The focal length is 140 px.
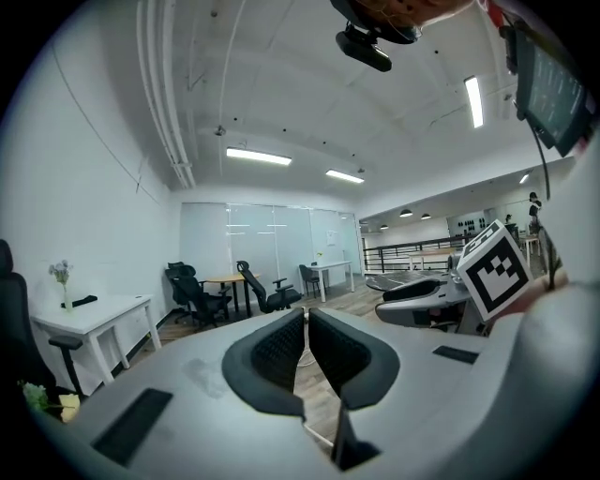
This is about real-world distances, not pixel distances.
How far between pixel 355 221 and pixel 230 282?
4393mm

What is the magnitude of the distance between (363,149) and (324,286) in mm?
3936

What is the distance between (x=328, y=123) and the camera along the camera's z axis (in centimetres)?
247.5

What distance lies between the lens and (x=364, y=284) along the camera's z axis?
12.053 feet

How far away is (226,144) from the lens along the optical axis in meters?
2.470

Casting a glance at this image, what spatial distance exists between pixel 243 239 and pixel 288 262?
1.209m

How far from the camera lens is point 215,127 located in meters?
1.956

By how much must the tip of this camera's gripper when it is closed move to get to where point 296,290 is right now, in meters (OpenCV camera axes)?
(-0.184, 1.224, 3.357)

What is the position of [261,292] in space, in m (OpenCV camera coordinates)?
(-0.561, 0.703, 1.763)

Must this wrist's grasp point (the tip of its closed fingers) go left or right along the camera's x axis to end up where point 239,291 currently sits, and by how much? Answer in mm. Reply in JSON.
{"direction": "left", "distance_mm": 1389}

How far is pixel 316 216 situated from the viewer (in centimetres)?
409.4

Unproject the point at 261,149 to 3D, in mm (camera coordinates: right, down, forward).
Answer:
(-967, -2055, 2836)

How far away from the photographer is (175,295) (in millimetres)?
1783

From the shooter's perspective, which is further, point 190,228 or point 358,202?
point 358,202

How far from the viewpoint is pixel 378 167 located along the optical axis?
4126 mm

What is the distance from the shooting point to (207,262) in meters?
2.583

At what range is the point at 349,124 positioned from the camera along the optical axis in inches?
97.92

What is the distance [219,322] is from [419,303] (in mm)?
2632

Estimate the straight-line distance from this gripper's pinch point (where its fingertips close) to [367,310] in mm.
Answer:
2431

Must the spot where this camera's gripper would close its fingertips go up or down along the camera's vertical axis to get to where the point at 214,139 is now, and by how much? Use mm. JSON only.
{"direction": "up", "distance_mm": 2066}

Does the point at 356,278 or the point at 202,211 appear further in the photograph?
the point at 356,278

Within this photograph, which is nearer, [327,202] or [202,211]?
[202,211]

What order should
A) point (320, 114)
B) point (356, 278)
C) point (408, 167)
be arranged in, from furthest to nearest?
point (356, 278) > point (408, 167) > point (320, 114)

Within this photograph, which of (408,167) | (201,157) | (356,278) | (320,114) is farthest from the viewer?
(356,278)

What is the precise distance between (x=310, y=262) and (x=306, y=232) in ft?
2.788

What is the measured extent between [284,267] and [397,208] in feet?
12.421

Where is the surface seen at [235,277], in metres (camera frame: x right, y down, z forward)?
(-1.149, 0.633, 2.228)
